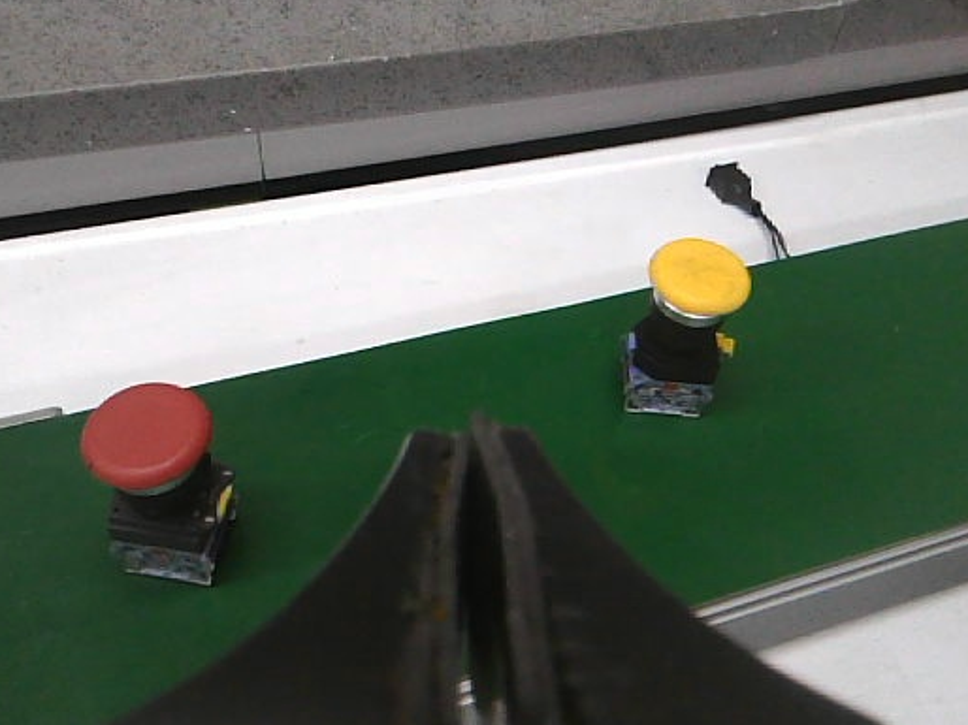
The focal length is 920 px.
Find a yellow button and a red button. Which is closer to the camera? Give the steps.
Yellow button: at (697, 273), depth ≈ 33.9 cm
Red button: at (149, 432), depth ≈ 28.9 cm
Comparison: 28.9 < 33.9
Closer: red button
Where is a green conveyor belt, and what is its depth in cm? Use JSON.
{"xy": [889, 405], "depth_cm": 39.7}
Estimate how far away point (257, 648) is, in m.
0.07
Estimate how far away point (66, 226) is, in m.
0.55
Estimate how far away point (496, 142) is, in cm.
60.2
